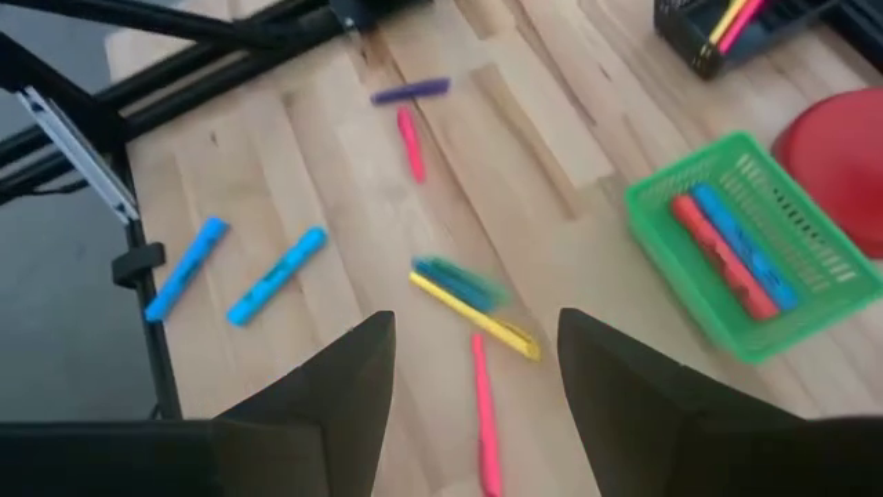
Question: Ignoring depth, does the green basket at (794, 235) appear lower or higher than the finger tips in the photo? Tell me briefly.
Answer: The green basket at (794, 235) is higher in the photo.

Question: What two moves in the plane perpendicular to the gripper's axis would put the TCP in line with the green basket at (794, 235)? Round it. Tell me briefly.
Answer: You'd move 27cm to the right and 5cm down.

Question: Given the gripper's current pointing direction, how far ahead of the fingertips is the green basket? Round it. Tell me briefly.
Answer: The green basket is 23cm ahead.

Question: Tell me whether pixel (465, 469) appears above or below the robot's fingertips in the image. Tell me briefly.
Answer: In the image, pixel (465, 469) is below the robot's fingertips.

